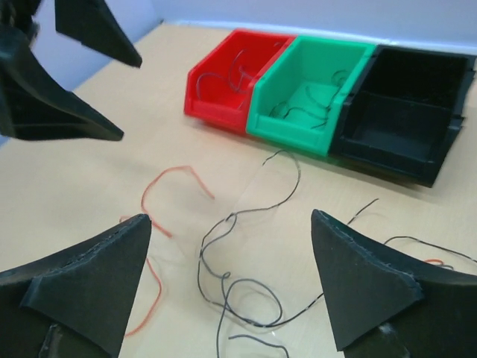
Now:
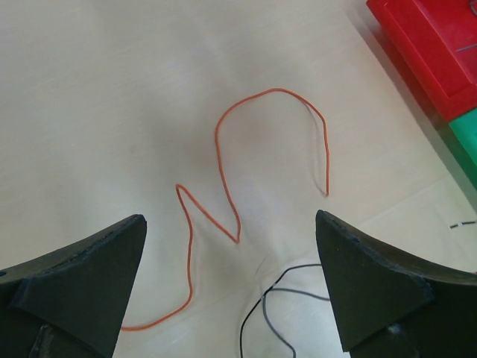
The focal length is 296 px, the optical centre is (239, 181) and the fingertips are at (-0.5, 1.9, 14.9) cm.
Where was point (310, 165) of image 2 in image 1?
[198, 192]
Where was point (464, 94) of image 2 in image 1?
[241, 116]
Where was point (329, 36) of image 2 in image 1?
[180, 137]
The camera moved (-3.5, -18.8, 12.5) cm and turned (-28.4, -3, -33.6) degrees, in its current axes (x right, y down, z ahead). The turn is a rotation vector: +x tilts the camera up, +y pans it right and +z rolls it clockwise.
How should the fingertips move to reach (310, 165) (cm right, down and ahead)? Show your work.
Same point in image 1: (198, 192)
Lens distortion: small
Without the rotation = (198, 192) rotated by (28.4, 3, 33.6) degrees = (256, 20)
Shift in y = 20 − 165 = -145 px
Pixels from centre = 20 − 181 = -161 px
Depth = (focal length × move down − pixels from centre × move ahead) / shift = (296 × (-18.8) − (-161) × 12.5) / (-145) = (-5564.8 − (-2012.5)) / (-145) = -3552.3 / (-145) = 24.5 cm
Right of the camera = (x − centre x) × depth / focal length = (310 − 239) × 24.5 / 296 = 5.9 cm
Down from the camera = (y − centre y) × depth / focal length = (165 − 181) × 24.5 / 296 = -1.3 cm
From the fingertips = (right, down, depth) − fingertips = (5.9, -1.3, 24.5) − (-0.5, 1.9, 14.9) = (6.4, -3.2, 9.6) cm
Is that point where the fingertips would close? no
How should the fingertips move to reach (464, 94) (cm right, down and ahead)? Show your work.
Same point in image 1: (241, 116)
Lens distortion: small
Without the rotation = (241, 116) rotated by (28.4, 3, 33.6) degrees = (355, -42)
Shift in y = -42 − 94 = -136 px
Pixels from centre = -42 − 181 = -223 px
Depth = (focal length × move down − pixels from centre × move ahead) / shift = (296 × (-18.8) − (-223) × 12.5) / (-136) = (-5564.8 − (-2787.5)) / (-136) = -2777.3 / (-136) = 20.4 cm
Right of the camera ≈ 15.8 cm
Down from the camera ≈ -6.1 cm
From the fingertips = (right, down, depth) − fingertips = (15.8, -6.1, 20.4) − (-0.5, 1.9, 14.9) = (16.3, -8.0, 5.5) cm
Is that point where the fingertips would close? no
